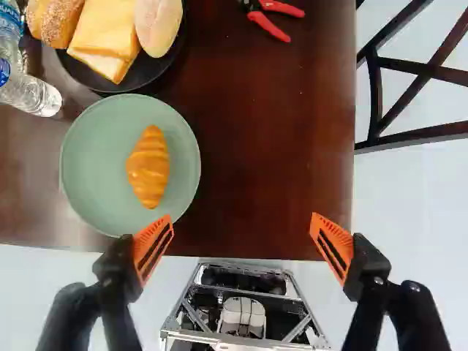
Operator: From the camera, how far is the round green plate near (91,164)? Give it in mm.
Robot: Approx. 311 mm
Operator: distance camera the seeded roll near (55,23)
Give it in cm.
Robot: Approx. 26 cm
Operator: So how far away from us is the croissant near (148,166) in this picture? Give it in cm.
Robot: Approx. 28 cm
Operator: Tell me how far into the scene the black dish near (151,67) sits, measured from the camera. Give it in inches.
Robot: Approx. 12 in
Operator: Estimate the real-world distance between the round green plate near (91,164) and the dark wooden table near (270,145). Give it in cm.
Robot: Approx. 33 cm
